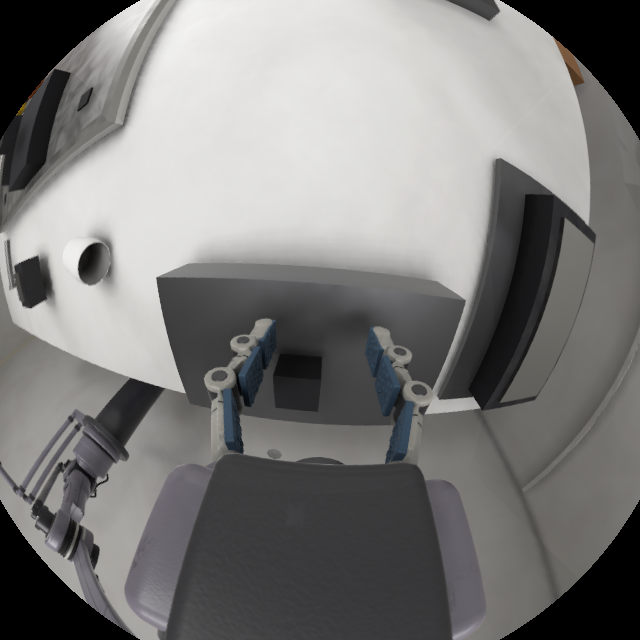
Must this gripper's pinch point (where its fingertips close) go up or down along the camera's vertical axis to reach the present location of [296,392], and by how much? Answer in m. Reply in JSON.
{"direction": "down", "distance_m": 0.038}

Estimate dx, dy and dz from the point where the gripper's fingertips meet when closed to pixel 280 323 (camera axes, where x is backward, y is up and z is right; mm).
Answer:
(-40, 16, -33)

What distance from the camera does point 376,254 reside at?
0.736ft

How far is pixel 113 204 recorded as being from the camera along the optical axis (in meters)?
0.189

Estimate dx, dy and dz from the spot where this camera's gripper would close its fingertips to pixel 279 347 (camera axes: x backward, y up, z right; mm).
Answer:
(-50, -5, -36)

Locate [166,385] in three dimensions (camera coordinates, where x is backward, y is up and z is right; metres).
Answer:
(-0.324, -0.120, -0.280)

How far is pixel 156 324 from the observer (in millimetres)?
270

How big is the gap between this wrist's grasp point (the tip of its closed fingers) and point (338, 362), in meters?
0.060

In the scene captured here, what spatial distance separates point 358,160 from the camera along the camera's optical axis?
0.596 ft

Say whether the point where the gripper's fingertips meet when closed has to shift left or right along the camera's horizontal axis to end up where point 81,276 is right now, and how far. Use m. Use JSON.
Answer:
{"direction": "left", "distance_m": 0.381}

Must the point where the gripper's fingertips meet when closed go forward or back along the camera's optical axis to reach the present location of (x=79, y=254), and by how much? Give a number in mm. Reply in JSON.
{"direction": "forward", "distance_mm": 20}

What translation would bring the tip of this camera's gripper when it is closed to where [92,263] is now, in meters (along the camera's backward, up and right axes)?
(-0.080, 0.112, -0.379)

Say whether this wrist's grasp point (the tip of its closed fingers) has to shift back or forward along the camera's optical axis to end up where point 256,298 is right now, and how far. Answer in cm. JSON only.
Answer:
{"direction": "forward", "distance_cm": 3.1}

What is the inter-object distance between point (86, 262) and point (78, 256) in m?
0.092

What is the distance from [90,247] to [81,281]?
3.59 inches

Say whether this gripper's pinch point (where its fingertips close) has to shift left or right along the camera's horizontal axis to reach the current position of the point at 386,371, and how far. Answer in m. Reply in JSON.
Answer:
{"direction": "right", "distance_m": 0.033}

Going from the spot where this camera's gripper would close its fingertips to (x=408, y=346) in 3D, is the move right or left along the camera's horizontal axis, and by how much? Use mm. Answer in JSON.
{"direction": "right", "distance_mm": 78}

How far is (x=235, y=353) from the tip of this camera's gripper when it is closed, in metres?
0.053

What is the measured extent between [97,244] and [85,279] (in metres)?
0.058

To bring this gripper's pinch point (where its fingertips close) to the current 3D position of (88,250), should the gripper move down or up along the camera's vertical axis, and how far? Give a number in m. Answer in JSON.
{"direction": "up", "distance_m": 0.135}
